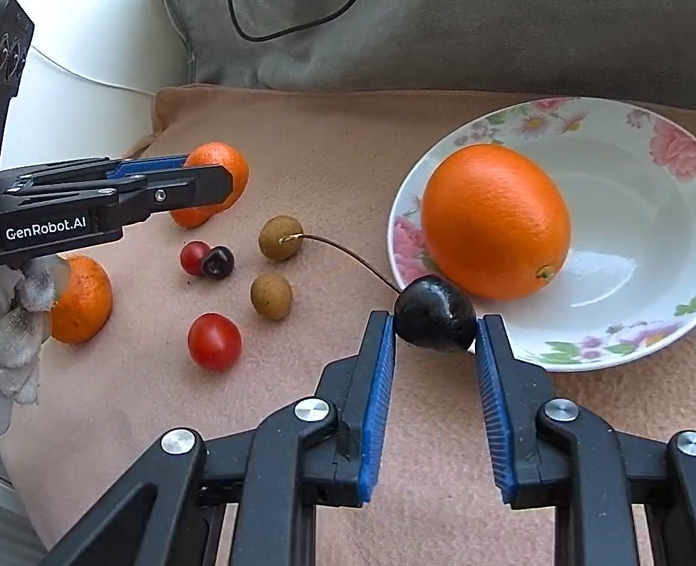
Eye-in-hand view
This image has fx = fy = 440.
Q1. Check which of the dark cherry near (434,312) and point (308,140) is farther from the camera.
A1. point (308,140)

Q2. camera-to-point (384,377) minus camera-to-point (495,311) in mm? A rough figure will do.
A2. -93mm

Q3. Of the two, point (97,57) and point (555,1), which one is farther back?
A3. point (97,57)

